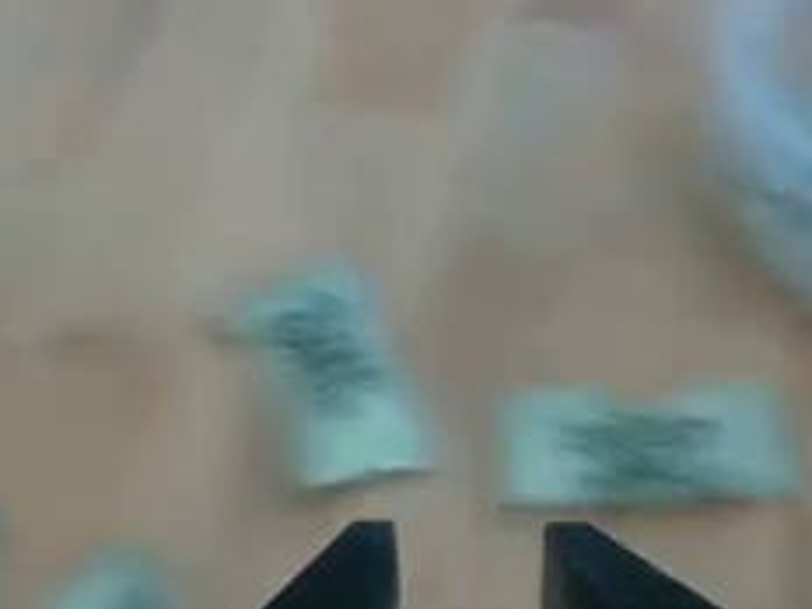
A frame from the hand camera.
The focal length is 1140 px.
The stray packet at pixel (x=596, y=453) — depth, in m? I'd estimate 0.239 metres.
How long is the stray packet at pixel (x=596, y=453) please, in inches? About 2.4 inches, I think.
